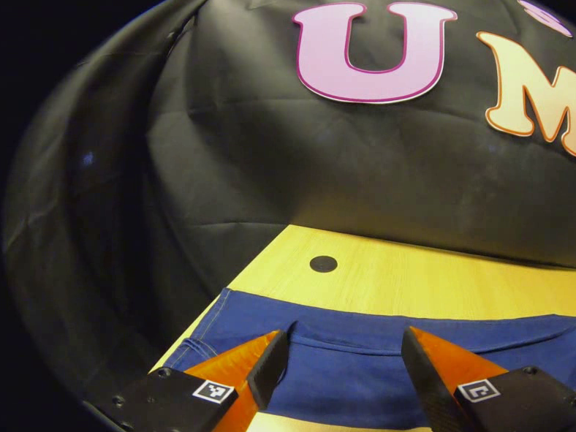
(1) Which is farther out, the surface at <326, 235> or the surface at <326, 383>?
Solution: surface at <326, 235>
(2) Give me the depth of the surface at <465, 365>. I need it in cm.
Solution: 5.8
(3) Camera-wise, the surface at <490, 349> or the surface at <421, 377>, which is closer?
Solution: surface at <421, 377>
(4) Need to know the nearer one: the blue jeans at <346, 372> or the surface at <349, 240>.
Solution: blue jeans at <346, 372>
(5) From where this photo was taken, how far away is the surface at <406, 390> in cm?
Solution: 15.5
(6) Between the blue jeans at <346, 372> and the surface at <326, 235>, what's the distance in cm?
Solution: 33.1
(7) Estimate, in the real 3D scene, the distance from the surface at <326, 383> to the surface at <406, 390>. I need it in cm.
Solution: 8.9
